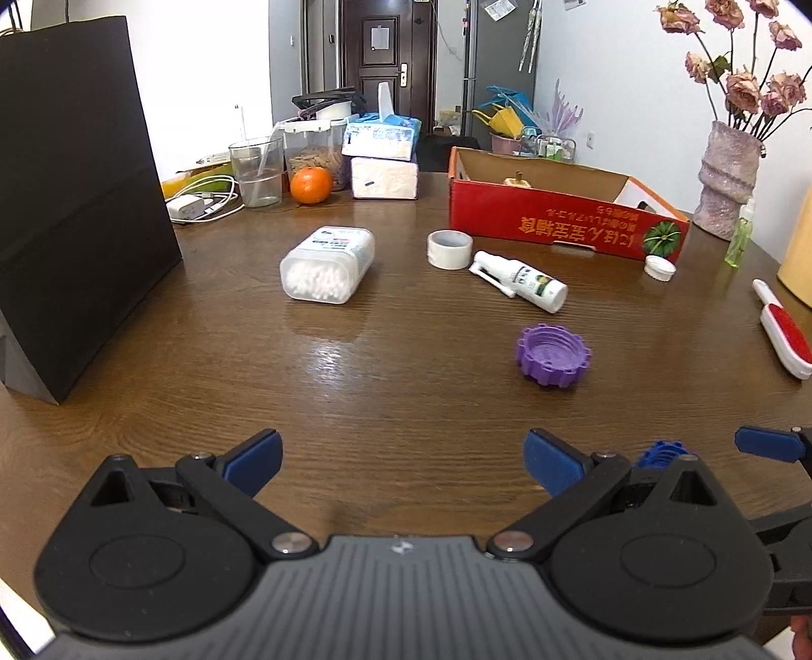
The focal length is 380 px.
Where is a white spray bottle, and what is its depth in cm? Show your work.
Pixel: (511, 275)
Endpoints: (510, 297), (526, 264)
Size in pixels = sqrt((526 - 510)^2 + (297 - 264)^2) = 37 px
Physical size ≈ 3.3 cm
Distance = focal length * physical size / size in pixels = 380 * 3.3 / 37 = 33.9 cm
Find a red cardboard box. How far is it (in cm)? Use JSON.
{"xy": [576, 204], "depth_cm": 39.2}
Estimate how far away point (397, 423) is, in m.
0.229
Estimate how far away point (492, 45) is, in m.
2.243
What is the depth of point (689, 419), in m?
0.223
